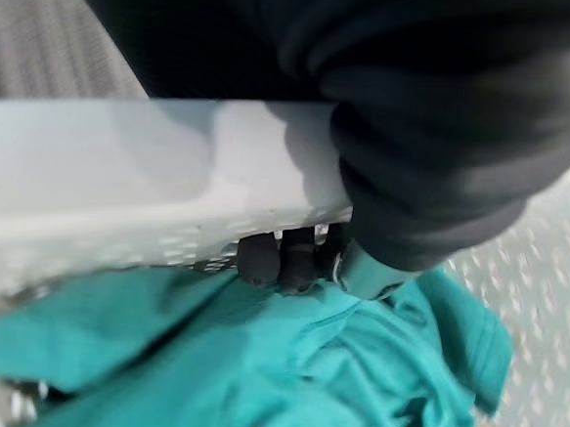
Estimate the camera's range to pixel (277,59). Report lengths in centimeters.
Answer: Around 7.4 cm.
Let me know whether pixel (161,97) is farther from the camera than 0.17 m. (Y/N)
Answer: N.
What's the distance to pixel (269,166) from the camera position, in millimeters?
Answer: Around 75 mm.
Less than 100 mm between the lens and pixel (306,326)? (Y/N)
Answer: N.
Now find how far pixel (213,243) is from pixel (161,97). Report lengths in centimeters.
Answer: Around 5.2 cm.
